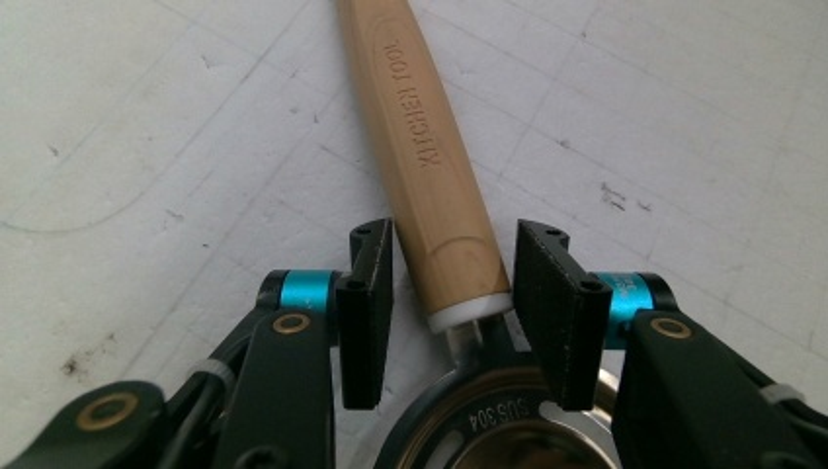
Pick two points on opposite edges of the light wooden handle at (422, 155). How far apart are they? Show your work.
Real size ≈ 1.9 cm
Edge pixels: (379, 169), (461, 143)
Size in the image = √((461 − 379)² + (169 − 143)²) = 86 px
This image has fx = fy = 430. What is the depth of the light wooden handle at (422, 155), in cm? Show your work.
Depth = focal length × real size / size in the image = 430 × 1.9 / 86 = 9.5 cm
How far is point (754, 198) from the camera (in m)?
0.127
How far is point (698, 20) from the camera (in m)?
0.144
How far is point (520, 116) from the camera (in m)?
0.128
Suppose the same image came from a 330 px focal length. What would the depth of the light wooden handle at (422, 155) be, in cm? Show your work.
Depth = focal length × real size / size in the image = 330 × 1.9 / 86 = 7.3 cm
